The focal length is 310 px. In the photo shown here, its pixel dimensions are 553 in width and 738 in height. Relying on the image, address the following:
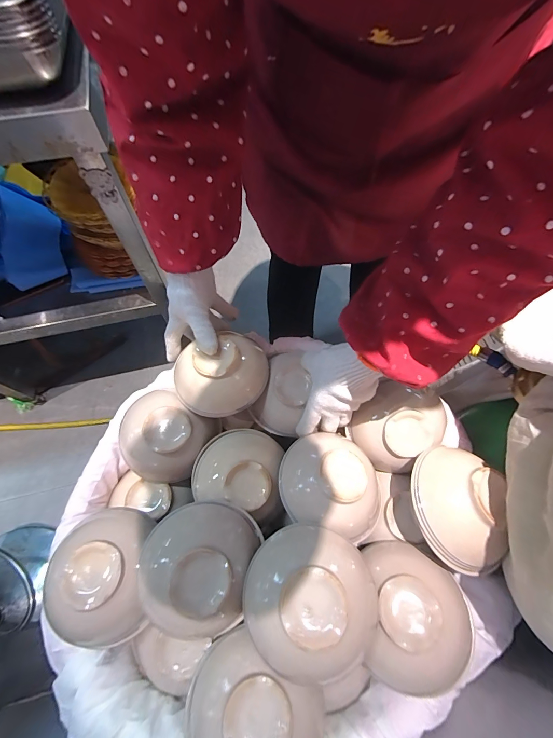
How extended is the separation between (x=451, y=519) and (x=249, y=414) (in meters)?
0.308

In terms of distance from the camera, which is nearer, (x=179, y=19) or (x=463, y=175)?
(x=179, y=19)

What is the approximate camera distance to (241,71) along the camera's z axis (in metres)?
0.313

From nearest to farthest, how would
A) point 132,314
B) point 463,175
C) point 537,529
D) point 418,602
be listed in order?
point 463,175, point 537,529, point 418,602, point 132,314

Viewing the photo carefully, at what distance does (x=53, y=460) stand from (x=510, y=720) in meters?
1.153

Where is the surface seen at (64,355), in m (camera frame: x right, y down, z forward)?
(-0.703, -0.044, 1.041)

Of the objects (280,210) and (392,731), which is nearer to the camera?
(392,731)

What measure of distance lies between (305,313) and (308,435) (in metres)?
0.409

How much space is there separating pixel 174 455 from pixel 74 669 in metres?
0.259

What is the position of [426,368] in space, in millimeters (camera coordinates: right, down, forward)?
(159, 0, 333)

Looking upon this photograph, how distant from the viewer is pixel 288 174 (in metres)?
0.471

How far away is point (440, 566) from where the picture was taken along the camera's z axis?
39.0cm

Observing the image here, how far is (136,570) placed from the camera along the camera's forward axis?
14.65 inches

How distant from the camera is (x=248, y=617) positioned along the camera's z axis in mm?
330

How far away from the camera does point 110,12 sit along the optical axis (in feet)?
0.743

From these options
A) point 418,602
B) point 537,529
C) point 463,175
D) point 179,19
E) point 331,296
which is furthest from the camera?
point 331,296

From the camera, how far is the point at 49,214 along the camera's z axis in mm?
736

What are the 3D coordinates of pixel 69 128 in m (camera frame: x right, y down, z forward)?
(-0.255, -0.296, 0.387)

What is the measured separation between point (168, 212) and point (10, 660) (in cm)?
115.2

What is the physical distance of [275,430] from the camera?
505mm

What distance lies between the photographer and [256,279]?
1.221 metres

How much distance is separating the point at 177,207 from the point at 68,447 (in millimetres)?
958
